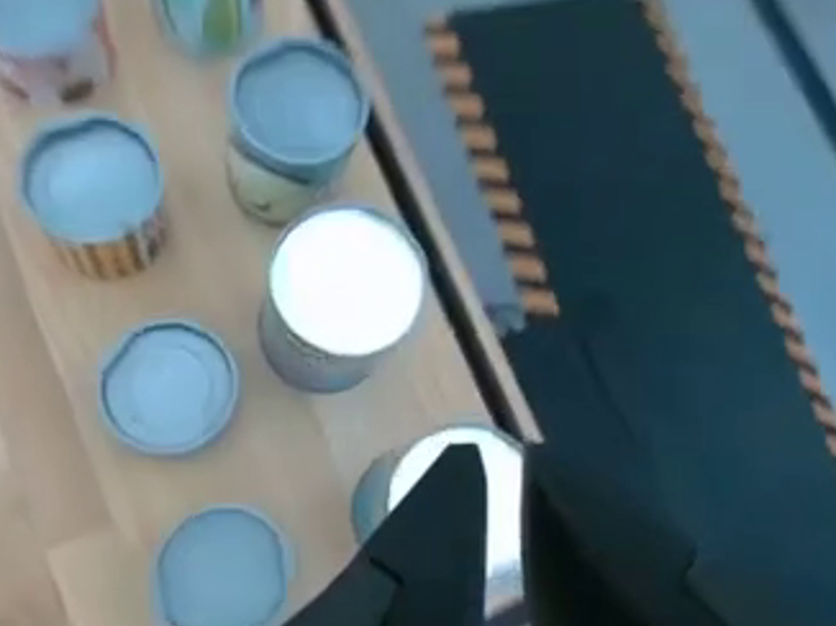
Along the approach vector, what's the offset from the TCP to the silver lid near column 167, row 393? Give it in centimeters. That'd be 26.0 centimeters.
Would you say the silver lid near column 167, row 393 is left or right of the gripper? The silver lid near column 167, row 393? left.
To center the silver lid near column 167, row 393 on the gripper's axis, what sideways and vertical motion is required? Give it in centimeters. Go 12.4 centimeters left and 10.6 centimeters down.
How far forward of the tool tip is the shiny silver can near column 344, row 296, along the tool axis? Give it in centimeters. 23.6 centimeters in the pointing direction.
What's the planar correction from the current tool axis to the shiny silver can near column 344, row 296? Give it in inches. You'd move 1.5 inches left and 2.0 inches down.
